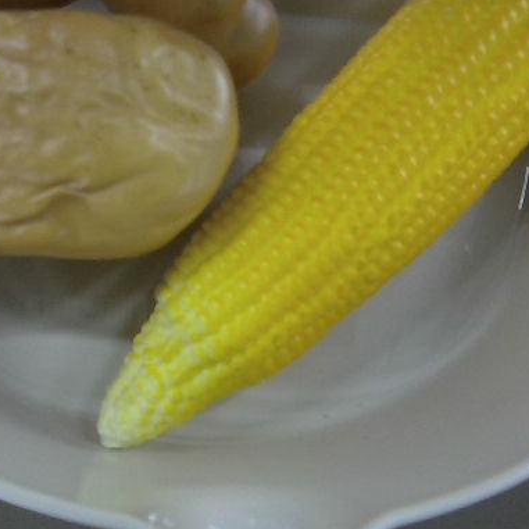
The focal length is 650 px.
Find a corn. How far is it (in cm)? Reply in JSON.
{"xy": [436, 104], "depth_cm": 16.0}
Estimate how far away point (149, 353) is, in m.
0.17
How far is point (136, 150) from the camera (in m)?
0.14
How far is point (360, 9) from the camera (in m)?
0.20
